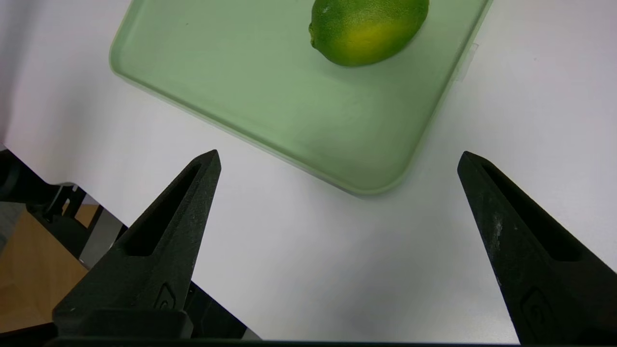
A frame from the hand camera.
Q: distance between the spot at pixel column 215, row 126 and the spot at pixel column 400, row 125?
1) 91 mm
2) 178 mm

2)

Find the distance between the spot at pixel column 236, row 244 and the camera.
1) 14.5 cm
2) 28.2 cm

2)

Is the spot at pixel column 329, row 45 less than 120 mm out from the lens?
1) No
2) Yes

1)

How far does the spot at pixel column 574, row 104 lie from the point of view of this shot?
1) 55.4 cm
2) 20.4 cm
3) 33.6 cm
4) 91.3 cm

2)

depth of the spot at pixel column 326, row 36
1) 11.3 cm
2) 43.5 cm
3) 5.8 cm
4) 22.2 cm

4)

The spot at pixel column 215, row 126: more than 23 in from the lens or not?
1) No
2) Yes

1)

